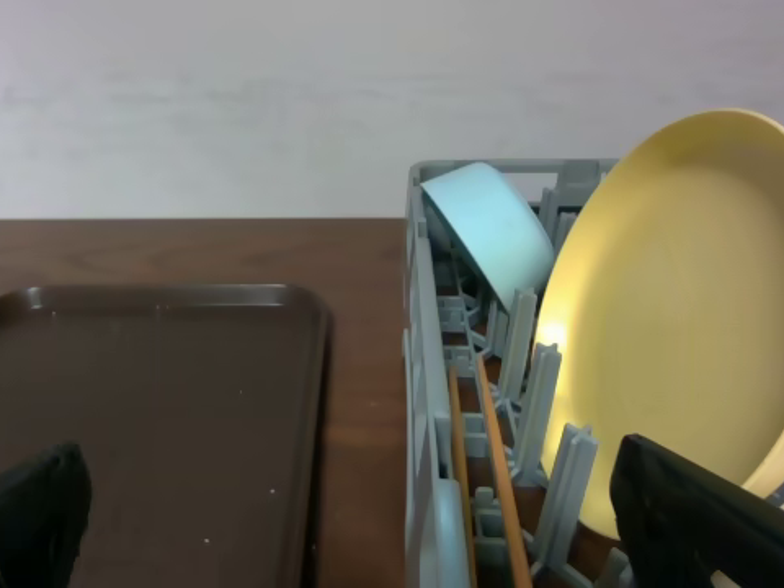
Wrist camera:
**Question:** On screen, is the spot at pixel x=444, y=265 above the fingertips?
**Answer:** Yes.

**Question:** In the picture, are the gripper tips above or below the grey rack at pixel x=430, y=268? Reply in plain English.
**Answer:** In the picture, the gripper tips are below the grey rack at pixel x=430, y=268.

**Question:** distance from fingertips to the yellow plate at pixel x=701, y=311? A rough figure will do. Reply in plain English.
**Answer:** The gap is 8 inches.

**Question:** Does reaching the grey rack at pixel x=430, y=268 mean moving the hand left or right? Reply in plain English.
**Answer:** Confirmed: right.

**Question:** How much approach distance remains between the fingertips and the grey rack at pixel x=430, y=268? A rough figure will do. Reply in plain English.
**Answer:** I'd say 8 inches.

